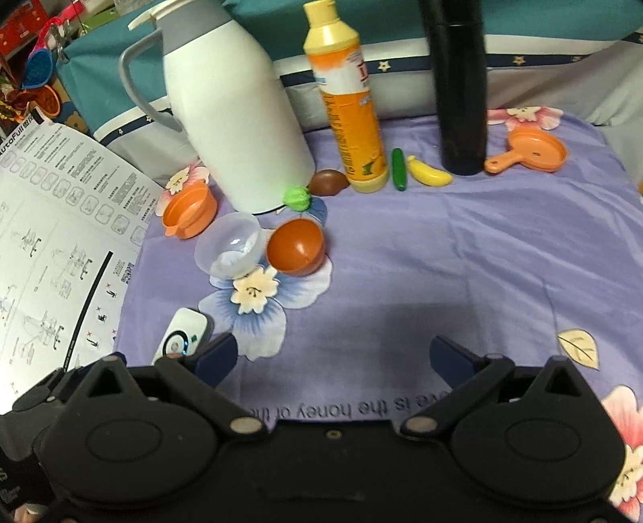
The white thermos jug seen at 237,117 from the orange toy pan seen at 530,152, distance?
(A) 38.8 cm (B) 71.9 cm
A
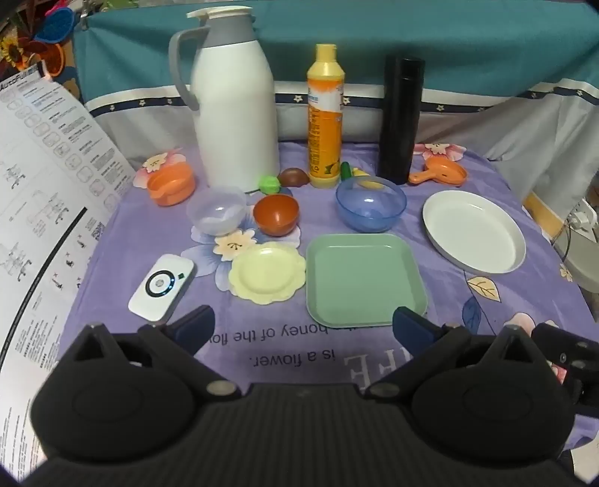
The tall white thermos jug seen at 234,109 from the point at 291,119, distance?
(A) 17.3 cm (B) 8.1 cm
A
